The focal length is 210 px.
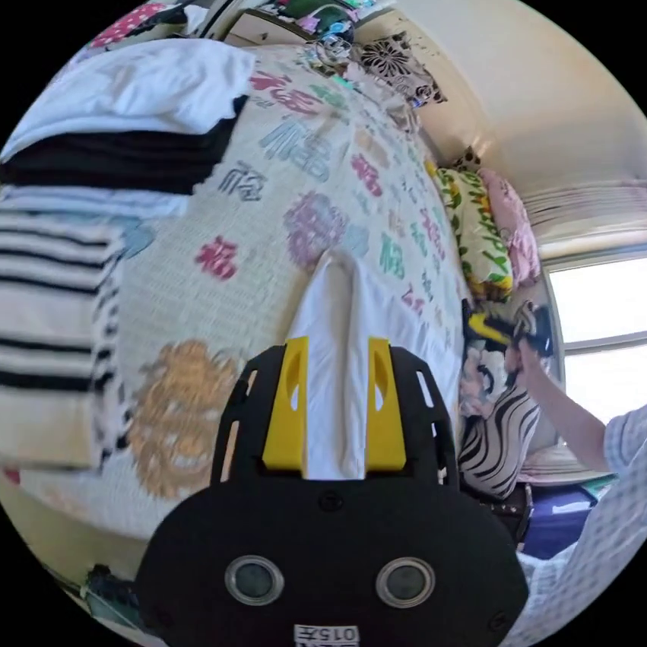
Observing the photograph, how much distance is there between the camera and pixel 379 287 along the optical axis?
1.252ft

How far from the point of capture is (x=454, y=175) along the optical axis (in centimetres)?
101.6

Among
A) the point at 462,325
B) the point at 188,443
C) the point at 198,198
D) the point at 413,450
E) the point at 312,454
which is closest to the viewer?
the point at 413,450

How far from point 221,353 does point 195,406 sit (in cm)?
5.9

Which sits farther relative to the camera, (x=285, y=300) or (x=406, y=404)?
(x=285, y=300)

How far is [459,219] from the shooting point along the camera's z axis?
3.197 ft

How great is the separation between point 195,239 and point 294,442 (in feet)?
0.723

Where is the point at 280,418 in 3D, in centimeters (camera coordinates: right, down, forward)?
(-1.6, 3.5, 7.4)

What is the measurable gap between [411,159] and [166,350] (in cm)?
111.2

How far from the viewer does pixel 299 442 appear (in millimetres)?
65

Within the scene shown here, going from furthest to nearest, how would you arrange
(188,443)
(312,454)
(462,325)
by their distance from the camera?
(462,325) > (312,454) > (188,443)

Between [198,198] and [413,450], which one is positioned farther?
[198,198]

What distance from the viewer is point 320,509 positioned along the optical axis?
42mm

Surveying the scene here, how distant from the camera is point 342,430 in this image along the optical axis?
0.280 metres

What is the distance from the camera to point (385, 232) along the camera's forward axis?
1.445 ft

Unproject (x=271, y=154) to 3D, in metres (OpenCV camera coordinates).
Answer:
(-0.085, -0.260, 0.267)

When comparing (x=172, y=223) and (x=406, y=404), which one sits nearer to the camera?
(x=406, y=404)

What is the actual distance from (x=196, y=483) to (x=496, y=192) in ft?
5.807

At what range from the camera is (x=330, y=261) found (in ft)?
1.020

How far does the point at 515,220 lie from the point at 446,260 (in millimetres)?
714

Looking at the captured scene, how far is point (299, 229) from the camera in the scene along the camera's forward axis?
0.930 ft

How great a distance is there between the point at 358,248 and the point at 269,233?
17.2 centimetres

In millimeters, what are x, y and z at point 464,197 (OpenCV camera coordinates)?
(829, -769, 976)
